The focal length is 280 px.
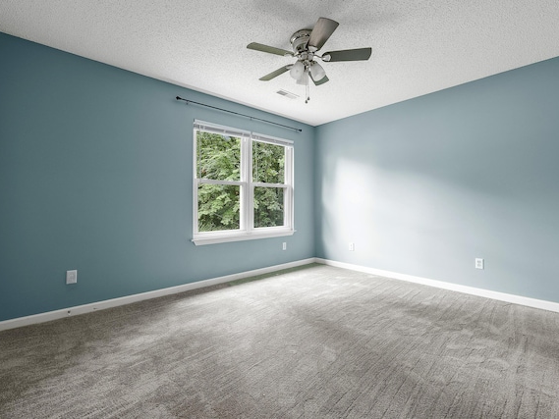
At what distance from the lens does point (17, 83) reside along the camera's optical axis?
2400 millimetres

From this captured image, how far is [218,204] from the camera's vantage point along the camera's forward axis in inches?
156

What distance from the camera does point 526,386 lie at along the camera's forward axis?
1.76 meters

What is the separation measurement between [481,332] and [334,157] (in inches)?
131

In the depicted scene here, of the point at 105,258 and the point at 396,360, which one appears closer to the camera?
the point at 396,360

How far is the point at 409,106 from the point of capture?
4.09 m

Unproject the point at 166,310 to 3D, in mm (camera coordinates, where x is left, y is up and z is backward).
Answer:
(1185, -1059, -2862)

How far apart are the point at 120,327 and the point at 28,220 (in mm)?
1284

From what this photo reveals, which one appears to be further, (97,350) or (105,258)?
(105,258)

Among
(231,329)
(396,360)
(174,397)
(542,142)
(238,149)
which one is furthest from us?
(238,149)

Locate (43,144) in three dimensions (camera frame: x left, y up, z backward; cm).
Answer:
(221, 61, -252)

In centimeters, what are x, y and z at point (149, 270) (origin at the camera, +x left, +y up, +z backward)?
(153, -72, -321)

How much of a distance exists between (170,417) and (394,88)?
4.04 metres

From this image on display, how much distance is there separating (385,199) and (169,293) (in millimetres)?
3375

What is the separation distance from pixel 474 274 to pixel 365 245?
148 cm

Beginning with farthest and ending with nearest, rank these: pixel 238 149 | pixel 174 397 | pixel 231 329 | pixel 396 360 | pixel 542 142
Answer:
pixel 238 149 > pixel 542 142 > pixel 231 329 > pixel 396 360 > pixel 174 397

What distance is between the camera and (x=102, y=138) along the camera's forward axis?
113 inches

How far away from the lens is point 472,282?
3555mm

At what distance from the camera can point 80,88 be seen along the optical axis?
2729 millimetres

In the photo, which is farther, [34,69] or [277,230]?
[277,230]

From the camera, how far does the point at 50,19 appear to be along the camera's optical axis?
2200 millimetres

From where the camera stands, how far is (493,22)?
233 centimetres

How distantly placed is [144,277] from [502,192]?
4.26 m
